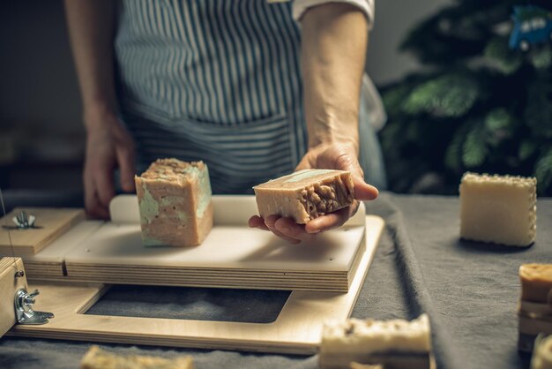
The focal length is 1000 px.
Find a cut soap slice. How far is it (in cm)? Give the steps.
Position in the image: (305, 194)
Edges: (257, 201), (353, 188)
Span in the image = √((353 − 257)² + (201 − 188)²) = 97 px
Real span ≈ 10.0 cm
Depth = focal length × real span / span in the image = 1000 × 10.0 / 97 = 103.1 cm
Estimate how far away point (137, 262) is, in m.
1.072
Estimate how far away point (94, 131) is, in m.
1.342
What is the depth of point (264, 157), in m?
1.365
